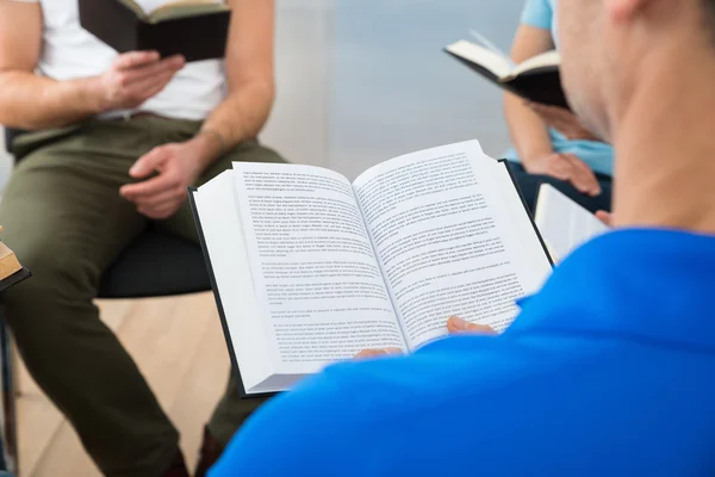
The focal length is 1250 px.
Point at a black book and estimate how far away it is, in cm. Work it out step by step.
Position in the image: (361, 259)
Edges: (215, 284), (536, 230)
Apparent size = sqrt((536 - 215)^2 + (284 - 230)^2) = 326 px
True size ≈ 31.0 cm
Depth = focal length * true size / apparent size = 1250 * 31.0 / 326 = 118.9 cm
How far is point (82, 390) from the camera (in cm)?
150.1
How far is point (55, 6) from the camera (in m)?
1.684
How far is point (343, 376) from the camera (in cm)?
77.4
